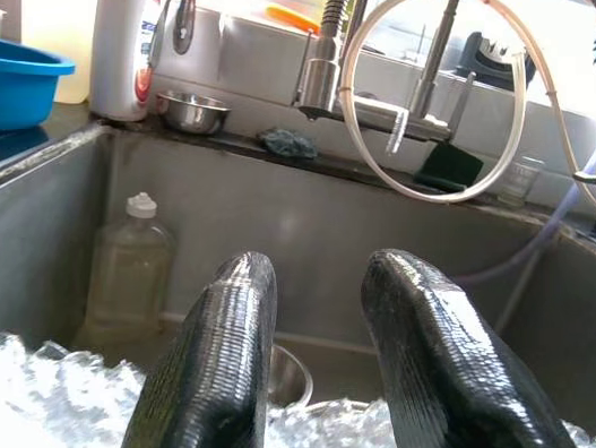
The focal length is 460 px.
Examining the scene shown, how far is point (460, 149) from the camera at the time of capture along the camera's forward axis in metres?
0.571

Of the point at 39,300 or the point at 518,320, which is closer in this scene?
the point at 39,300

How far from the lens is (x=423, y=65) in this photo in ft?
1.748

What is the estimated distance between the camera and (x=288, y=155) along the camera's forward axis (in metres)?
0.509

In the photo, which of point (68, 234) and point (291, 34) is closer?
point (68, 234)

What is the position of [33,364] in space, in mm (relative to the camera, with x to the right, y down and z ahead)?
(-69, 37, 115)

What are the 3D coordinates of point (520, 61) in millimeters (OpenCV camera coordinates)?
(271, -198, 554)

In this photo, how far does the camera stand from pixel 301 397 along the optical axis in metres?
0.452

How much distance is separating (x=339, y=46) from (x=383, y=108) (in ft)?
0.706

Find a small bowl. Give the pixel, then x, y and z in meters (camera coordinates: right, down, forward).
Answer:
[192, 112], at (-0.114, -0.121, 0.486)

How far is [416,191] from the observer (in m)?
0.513

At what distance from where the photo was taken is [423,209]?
1.766ft

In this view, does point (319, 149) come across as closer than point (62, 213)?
No

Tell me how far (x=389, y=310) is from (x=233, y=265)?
0.032 meters

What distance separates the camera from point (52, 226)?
0.361 m

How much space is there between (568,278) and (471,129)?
20.7 cm

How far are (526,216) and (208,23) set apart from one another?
44.1cm

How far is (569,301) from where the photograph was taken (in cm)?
50.4

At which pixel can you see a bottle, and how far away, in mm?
(126, 276), 473 mm
